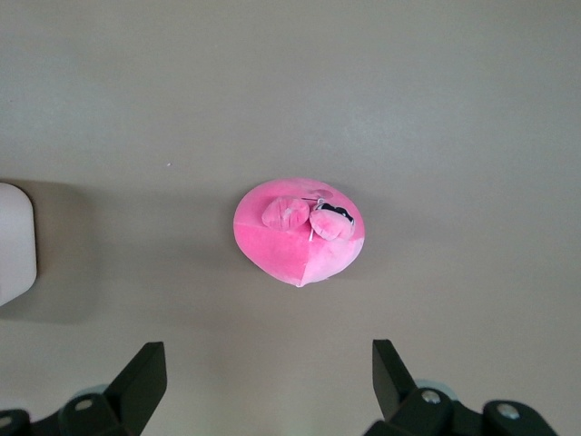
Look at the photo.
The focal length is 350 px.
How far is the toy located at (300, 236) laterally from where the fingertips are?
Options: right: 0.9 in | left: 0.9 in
right: 0.9 in

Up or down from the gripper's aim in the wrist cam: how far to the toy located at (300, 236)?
Up: 0.3 in.

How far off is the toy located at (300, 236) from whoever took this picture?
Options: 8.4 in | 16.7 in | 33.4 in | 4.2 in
16.7 in

